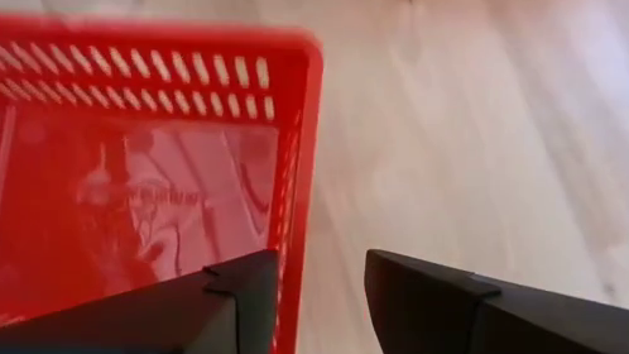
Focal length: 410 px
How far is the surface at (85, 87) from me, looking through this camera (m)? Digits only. 0.190
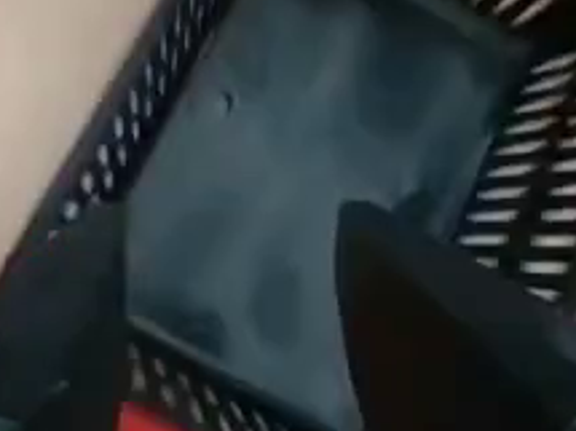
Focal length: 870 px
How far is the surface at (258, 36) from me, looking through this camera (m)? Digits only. 0.246
